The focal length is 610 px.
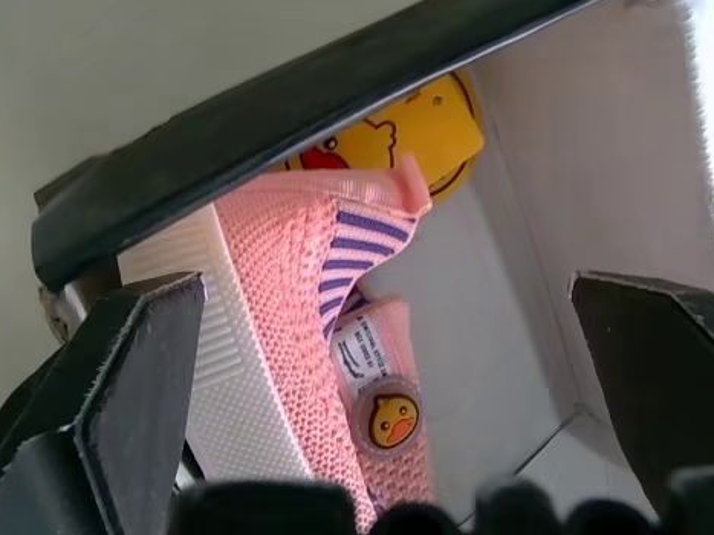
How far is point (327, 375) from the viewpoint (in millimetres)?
129

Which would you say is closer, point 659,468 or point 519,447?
point 659,468

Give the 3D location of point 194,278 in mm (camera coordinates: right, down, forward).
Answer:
(-27, 2, 101)

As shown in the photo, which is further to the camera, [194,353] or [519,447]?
[519,447]

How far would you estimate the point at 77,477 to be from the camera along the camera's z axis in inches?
2.38

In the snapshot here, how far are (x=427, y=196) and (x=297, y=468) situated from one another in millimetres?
70

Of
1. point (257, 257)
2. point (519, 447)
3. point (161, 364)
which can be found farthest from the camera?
point (519, 447)

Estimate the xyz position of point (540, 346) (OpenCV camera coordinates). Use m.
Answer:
(0.072, 0.031, 0.238)

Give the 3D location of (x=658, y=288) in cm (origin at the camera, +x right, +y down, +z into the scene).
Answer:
(4.1, 0.3, 8.3)

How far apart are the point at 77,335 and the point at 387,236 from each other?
84 millimetres

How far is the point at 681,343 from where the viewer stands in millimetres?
76

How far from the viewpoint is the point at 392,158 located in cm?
15.2

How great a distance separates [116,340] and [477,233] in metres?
0.159

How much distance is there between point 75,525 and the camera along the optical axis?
2.45 inches

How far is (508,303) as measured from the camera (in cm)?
22.6

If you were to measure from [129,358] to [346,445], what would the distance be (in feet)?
0.238

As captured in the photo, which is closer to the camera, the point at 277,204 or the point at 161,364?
the point at 161,364

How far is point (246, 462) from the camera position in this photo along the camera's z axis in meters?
0.116

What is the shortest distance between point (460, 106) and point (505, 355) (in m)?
0.109

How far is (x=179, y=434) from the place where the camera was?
0.088m

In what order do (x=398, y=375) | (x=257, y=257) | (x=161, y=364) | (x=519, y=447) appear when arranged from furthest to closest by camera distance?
(x=519, y=447) → (x=398, y=375) → (x=257, y=257) → (x=161, y=364)

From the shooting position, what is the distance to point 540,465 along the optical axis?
9.45 inches
